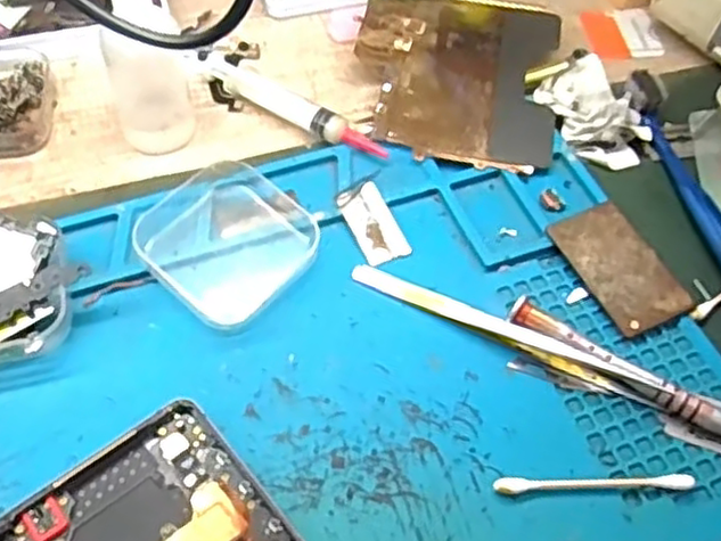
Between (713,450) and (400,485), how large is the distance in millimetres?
119

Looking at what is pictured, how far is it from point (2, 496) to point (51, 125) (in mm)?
190

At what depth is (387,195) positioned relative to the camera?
35.7 cm

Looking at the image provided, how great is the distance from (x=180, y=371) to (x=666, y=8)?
1.022 ft

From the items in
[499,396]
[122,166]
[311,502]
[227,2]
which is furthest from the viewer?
[227,2]

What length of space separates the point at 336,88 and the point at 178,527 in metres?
0.241

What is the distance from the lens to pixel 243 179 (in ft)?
1.169

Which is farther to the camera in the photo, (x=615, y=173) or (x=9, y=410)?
(x=615, y=173)

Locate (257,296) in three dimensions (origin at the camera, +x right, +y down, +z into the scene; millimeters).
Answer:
(-43, 11, 326)

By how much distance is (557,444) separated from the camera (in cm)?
29.2

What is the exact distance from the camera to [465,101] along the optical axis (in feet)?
1.273

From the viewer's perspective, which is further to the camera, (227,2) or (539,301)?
(227,2)

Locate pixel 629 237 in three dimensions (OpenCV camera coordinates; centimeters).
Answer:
(11.7, -1.4, 34.3)

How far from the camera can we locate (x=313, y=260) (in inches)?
13.20

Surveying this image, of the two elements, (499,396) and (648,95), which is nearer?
(499,396)

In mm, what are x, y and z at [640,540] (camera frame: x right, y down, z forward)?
(98, 95, 272)

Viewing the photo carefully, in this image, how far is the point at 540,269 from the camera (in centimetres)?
33.9

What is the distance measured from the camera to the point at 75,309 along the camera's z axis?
314 mm

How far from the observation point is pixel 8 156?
0.371m

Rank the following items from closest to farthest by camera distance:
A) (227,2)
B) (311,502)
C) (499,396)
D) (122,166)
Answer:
(311,502) → (499,396) → (122,166) → (227,2)

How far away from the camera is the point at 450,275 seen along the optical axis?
1.105ft

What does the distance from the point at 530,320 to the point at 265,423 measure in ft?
0.367

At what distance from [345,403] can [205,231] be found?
10.1 centimetres
